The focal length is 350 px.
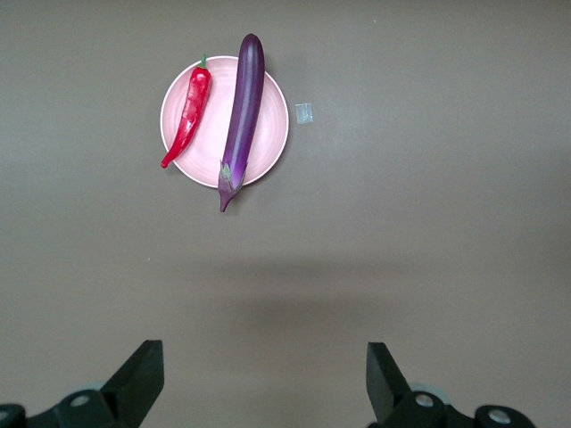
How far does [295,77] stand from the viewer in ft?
1.753

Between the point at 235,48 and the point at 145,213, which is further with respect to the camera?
the point at 145,213

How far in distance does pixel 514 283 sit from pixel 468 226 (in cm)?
11.7

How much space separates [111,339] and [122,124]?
1.208 feet

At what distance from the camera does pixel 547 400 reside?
561 mm

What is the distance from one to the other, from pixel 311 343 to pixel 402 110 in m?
0.402

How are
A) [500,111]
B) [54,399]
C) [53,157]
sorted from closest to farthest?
[500,111] → [53,157] → [54,399]

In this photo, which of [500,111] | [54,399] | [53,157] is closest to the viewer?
[500,111]

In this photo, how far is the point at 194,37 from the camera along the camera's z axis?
538mm

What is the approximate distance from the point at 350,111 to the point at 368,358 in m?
0.455

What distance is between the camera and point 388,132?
533 millimetres

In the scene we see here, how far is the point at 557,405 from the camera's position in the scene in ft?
1.840

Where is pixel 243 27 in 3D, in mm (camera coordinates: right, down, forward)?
(-70, -295, 531)

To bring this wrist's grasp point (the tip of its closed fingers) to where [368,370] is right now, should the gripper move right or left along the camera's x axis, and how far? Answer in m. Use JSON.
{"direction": "right", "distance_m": 0.044}

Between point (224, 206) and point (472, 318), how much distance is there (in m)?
0.434

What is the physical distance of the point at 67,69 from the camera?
1.819 ft

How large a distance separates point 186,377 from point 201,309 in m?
0.127

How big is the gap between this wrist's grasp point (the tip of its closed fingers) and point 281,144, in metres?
0.401

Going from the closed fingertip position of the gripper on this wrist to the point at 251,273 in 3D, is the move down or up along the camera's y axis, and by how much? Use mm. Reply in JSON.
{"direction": "down", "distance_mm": 29}

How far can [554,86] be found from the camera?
511 millimetres

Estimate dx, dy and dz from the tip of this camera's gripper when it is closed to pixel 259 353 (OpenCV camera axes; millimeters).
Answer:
(-39, 168, 420)

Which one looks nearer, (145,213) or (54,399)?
(145,213)

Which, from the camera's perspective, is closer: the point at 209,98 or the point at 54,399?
the point at 209,98

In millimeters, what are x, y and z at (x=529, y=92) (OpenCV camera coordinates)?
(362, -189, 514)

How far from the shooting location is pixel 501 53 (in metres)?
0.511

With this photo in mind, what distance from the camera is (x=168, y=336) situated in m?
0.591

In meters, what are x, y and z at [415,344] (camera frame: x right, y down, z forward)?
(0.209, 0.208, 0.565)
